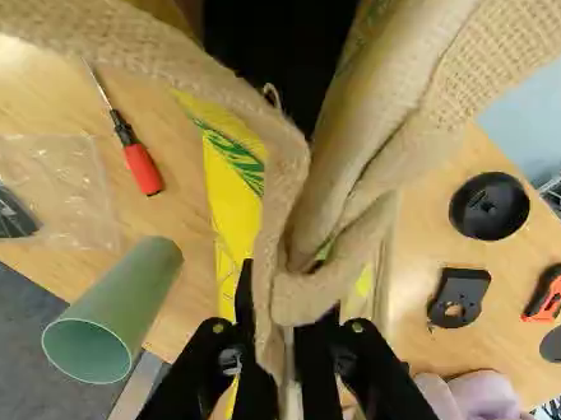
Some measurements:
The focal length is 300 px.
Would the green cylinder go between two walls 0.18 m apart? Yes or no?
yes

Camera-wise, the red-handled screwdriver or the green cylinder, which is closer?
the green cylinder

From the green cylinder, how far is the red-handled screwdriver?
0.165 m

